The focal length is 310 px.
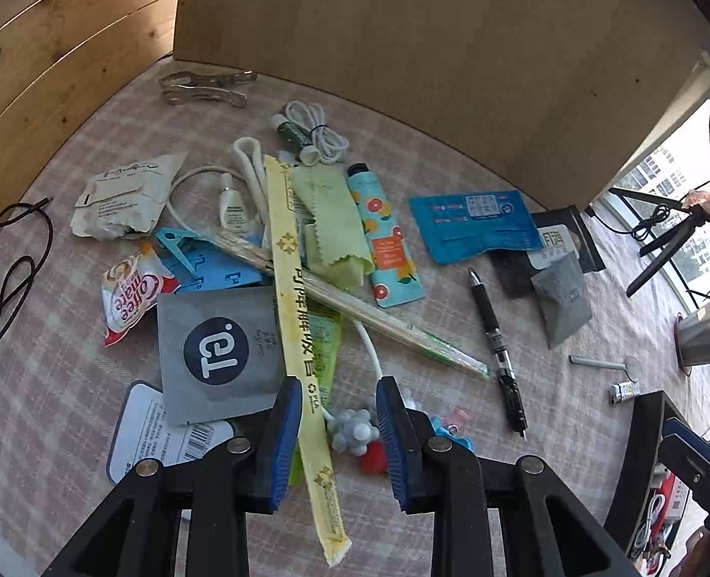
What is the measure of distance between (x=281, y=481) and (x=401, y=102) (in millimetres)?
325

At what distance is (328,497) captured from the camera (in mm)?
128

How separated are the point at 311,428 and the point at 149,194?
0.184 metres

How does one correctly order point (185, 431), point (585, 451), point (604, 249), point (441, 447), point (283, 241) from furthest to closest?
1. point (604, 249)
2. point (585, 451)
3. point (283, 241)
4. point (185, 431)
5. point (441, 447)

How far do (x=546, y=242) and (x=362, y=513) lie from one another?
274 mm

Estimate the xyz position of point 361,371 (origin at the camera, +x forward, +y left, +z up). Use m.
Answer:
(0.187, -0.004, -0.051)

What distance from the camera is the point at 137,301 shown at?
14.8cm

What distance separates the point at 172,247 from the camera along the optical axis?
16.4 cm

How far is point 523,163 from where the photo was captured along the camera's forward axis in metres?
0.279

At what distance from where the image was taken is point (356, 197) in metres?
0.218

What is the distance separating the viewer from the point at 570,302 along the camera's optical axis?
23.5 cm

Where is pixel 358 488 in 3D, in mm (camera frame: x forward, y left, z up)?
(158, -3, -120)

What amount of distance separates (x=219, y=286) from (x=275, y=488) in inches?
4.86

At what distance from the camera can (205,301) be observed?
0.155 m

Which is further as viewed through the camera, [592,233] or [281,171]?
[592,233]

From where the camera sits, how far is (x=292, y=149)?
0.239 meters

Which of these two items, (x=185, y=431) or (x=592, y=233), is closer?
(x=185, y=431)

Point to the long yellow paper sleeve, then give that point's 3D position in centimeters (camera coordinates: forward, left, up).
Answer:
[302, 346], at (14.8, 2.6, -2.8)
